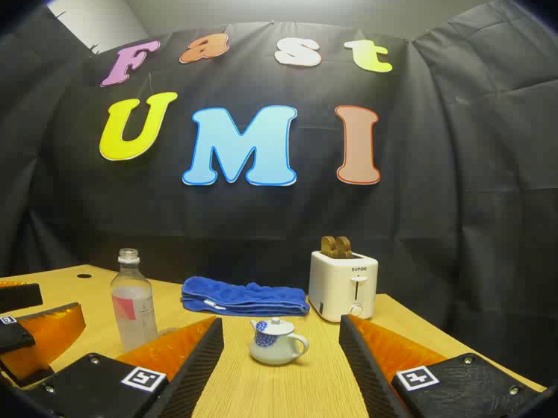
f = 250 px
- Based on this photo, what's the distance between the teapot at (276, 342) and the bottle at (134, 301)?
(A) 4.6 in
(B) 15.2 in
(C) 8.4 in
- C
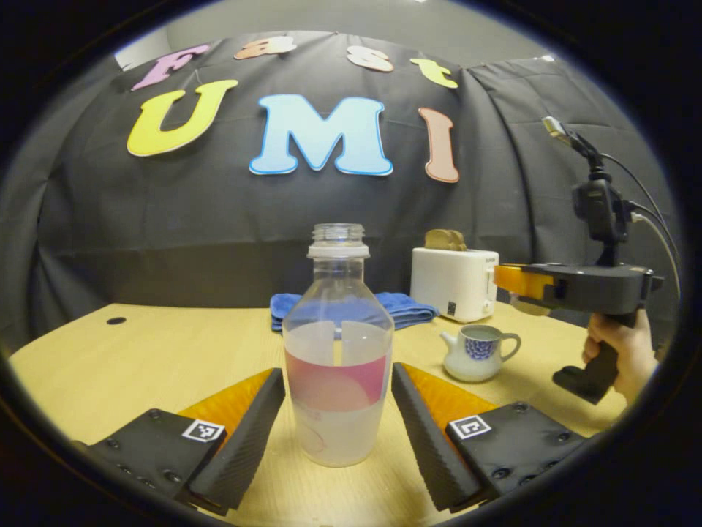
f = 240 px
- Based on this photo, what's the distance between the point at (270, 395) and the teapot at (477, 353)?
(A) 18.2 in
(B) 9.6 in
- B
